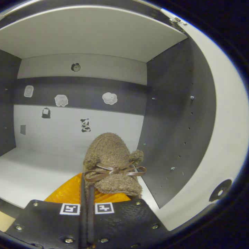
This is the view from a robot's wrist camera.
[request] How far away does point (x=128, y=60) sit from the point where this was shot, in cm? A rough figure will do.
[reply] Close to 35 centimetres.
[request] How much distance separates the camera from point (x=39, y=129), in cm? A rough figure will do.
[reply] 31 centimetres or so.
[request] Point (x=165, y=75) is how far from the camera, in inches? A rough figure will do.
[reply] The depth is 10 inches.
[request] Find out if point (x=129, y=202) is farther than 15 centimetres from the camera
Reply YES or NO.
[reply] NO.
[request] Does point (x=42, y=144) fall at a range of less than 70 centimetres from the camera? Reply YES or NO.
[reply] YES.
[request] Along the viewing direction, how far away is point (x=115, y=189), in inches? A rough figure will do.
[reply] Roughly 4 inches from the viewpoint.
